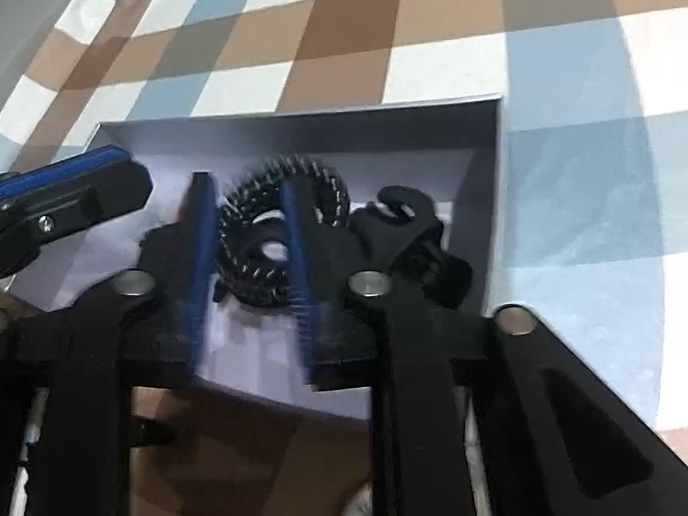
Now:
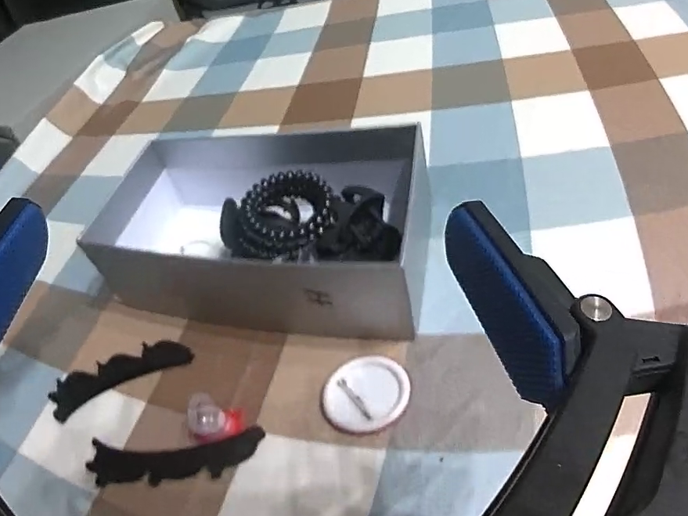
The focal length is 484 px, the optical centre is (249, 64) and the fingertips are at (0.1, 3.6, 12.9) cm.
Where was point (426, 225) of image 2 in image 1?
[512, 240]
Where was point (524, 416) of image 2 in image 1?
out of view
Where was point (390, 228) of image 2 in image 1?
[454, 261]
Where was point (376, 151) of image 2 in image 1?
[429, 136]
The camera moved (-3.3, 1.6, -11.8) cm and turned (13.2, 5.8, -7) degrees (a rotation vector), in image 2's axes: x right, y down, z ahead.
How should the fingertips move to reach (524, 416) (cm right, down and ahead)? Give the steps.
Match in image 1: out of view, so can't triangulate
Estimated depth ≈ 13.8 cm
Right of the camera ≈ 11.6 cm
Down from the camera ≈ 14.9 cm
From the fingertips = (right, down, depth) − fingertips = (11.6, 14.9, 13.8) − (0.1, 3.6, 12.9) = (11.5, 11.3, 0.9) cm
Would the fingertips close on that exact spot? no
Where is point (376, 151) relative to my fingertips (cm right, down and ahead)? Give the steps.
Match in image 1: (429, 136)
Lens distortion: small
Without the rotation = (429, 136) rotated by (-13.2, -5.8, 7) degrees = (368, 272)
Disparity in y = 272 − 151 = 121 px
Pixels from centre = 272 − 64 = 208 px
Depth = (focal length × move down − pixels from centre × move ahead) ÷ disparity = (484 × 1.6 − 208 × (-11.8)) ÷ 121 = (774.4 − (-2454.4)) ÷ 121 = 3228.8 ÷ 121 = 26.7 cm
Right of the camera ≈ 7.3 cm
Down from the camera ≈ 5.0 cm
From the fingertips = (right, down, depth) − fingertips = (7.3, 5.0, 26.7) − (0.1, 3.6, 12.9) = (7.2, 1.4, 13.8) cm
Would the fingertips close on that exact spot? no
